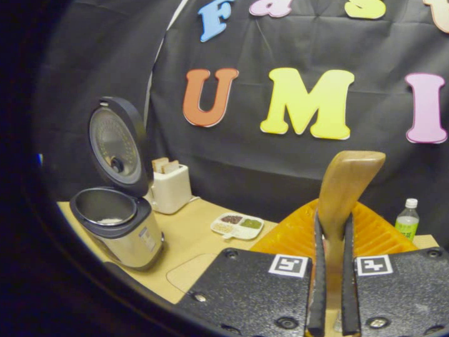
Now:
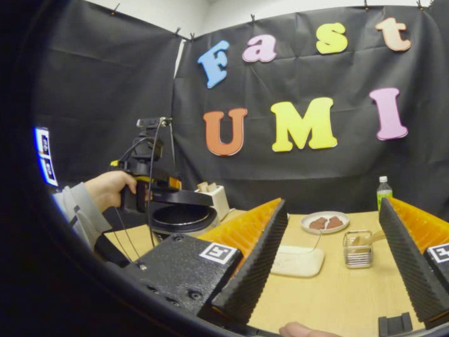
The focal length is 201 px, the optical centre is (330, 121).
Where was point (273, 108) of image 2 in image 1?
[272, 74]
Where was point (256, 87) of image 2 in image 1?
[257, 45]
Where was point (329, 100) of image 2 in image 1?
[349, 76]
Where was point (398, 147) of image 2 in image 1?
[428, 155]
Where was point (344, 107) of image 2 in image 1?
[368, 89]
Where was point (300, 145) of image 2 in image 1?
[298, 130]
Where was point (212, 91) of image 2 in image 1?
[204, 46]
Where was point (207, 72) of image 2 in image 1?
[204, 24]
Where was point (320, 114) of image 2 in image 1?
[334, 92]
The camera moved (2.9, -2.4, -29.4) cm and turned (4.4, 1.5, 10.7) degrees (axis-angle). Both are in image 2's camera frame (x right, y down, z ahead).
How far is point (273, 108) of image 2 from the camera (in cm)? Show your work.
Match in image 1: (272, 74)
Lens distortion: too large to triangulate
Depth by eye ≈ 108.4 cm
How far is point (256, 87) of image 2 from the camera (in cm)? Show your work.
Match in image 1: (257, 45)
Lens distortion: too large to triangulate
Depth by eye ≈ 110.8 cm
